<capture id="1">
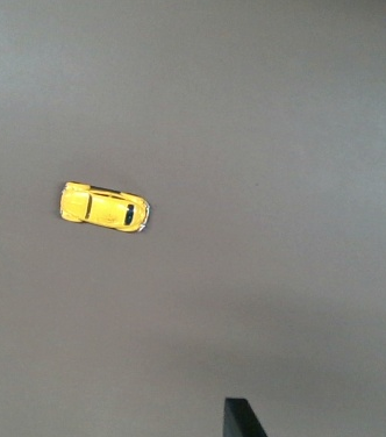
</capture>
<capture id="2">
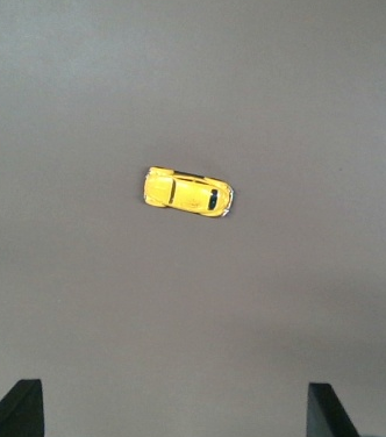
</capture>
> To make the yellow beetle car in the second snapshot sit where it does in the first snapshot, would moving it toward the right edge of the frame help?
no
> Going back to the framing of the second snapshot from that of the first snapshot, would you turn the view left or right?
left
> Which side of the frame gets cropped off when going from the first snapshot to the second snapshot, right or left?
right
